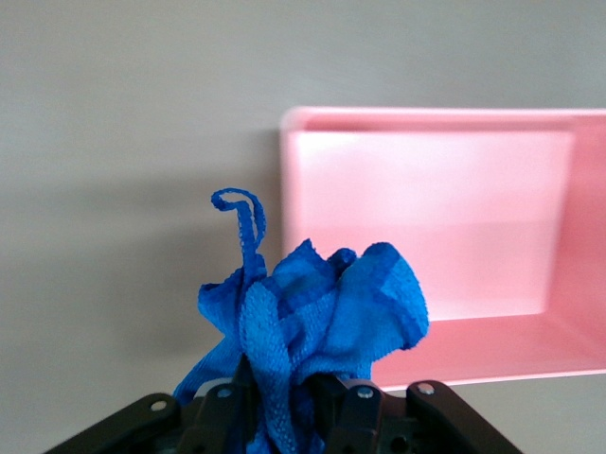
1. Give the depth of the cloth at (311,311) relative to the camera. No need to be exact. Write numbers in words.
Five inches
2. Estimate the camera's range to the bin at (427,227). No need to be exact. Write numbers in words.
Fifteen inches
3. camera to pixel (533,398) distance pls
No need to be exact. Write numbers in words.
Eighteen inches
